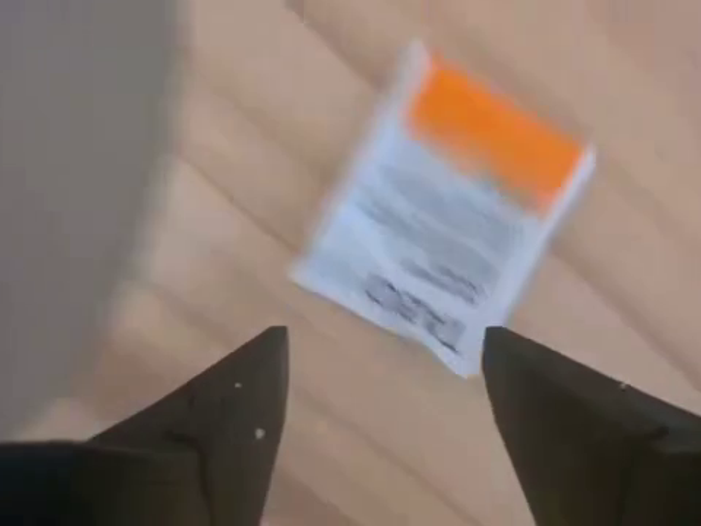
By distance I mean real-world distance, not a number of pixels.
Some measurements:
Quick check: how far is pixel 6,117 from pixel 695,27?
I get 21.8 cm.
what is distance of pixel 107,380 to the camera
It's roughly 15.8 cm from the lens.
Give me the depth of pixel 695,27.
It's about 14.9 cm away.
